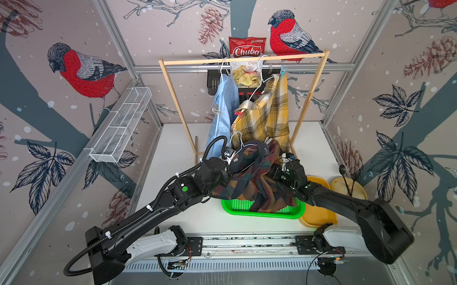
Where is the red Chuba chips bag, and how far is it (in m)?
(246, 74), 0.876 m
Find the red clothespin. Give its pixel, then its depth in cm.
(240, 113), 69.5 cm
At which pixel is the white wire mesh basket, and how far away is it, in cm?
(112, 144), 72.1 cm
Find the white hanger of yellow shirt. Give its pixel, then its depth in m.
(270, 78), 0.731 m
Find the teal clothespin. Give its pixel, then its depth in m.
(283, 72), 0.790 m
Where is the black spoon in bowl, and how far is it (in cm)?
(342, 168), 90.3 cm
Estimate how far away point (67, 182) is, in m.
0.553
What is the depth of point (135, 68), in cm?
93.2
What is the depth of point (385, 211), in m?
0.447
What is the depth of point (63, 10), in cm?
68.5
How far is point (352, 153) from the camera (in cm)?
100.8
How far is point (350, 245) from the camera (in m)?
0.541
